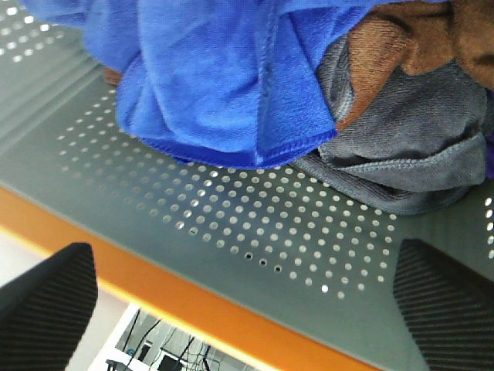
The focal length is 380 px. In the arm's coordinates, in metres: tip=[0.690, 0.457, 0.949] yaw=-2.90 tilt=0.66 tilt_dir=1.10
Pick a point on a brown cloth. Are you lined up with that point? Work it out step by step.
Brown cloth: pixel (417, 39)
Where the gripper would land, going straight down: (370, 39)
Offset right in the picture ≈ 0.023 m
Offset up in the picture ≈ 0.005 m
Picture right, in the arm's axes = (cos(yaw), sin(yaw)) = (cos(-2.90), sin(-2.90)) = (-0.971, -0.239)
Picture up, in the arm's axes = (-sin(yaw), cos(yaw)) = (0.239, -0.971)
Move = offset right × picture right + offset up × picture up = 0.023 × (-0.971, -0.239) + 0.005 × (0.239, -0.971) = (-0.021, -0.010) m
Goal = tip + move = (0.690, 0.457) + (-0.021, -0.010) = (0.669, 0.447) m
Distance to move = √((-0.021)² + (-0.010)²) = 0.023 m
Lined up (within 0.02 m)? 0.023 ≥ 0.02, so no
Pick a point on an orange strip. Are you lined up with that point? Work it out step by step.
Orange strip: pixel (178, 290)
Where the gripper would land, going straight down: (370, 39)
Offset right in the picture ≈ -0.053 m
Offset up in the picture ≈ -0.110 m
Picture right, in the arm's axes = (cos(yaw), sin(yaw)) = (cos(-2.90), sin(-2.90)) = (-0.971, -0.239)
Picture up, in the arm's axes = (-sin(yaw), cos(yaw)) = (0.239, -0.971)
Move = offset right × picture right + offset up × picture up = -0.053 × (-0.971, -0.239) + (-0.110) × (0.239, -0.971) = (0.025, 0.119) m
Goal = tip + move = (0.690, 0.457) + (0.025, 0.119) = (0.715, 0.576) m
Distance to move = √(0.025² + 0.119²) = 0.122 m
Lined up (within 0.02 m)? 0.122 ≥ 0.02, so no
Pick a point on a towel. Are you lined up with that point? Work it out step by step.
Towel: pixel (225, 86)
Where the gripper would land, going straight down: (370, 39)
Offset right in the picture ≈ -0.081 m
Offset up in the picture ≈ -0.044 m
Picture right, in the arm's axes = (cos(yaw), sin(yaw)) = (cos(-2.90), sin(-2.90)) = (-0.971, -0.239)
Picture up, in the arm's axes = (-sin(yaw), cos(yaw)) = (0.239, -0.971)
Move = offset right × picture right + offset up × picture up = -0.081 × (-0.971, -0.239) + (-0.044) × (0.239, -0.971) = (0.068, 0.062) m
Goal = tip + move = (0.690, 0.457) + (0.068, 0.062) = (0.758, 0.519) m
Distance to move = √(0.068² + 0.062²) = 0.092 m
Lined up (within 0.02 m)? 0.092 ≥ 0.02, so no
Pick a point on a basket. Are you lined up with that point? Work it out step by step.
Basket: pixel (255, 224)
Where the gripper would land, going straight down: (370, 39)
Offset right in the picture ≈ -0.032 m
Offset up in the picture ≈ -0.113 m
Picture right, in the arm's axes = (cos(yaw), sin(yaw)) = (cos(-2.90), sin(-2.90)) = (-0.971, -0.239)
Picture up, in the arm's axes = (-sin(yaw), cos(yaw)) = (0.239, -0.971)
Move = offset right × picture right + offset up × picture up = -0.032 × (-0.971, -0.239) + (-0.113) × (0.239, -0.971) = (0.004, 0.117) m
Goal = tip + move = (0.690, 0.457) + (0.004, 0.117) = (0.694, 0.574) m
Distance to move = √(0.004² + 0.117²) = 0.117 m
Lined up (within 0.02 m)? 0.117 ≥ 0.02, so no
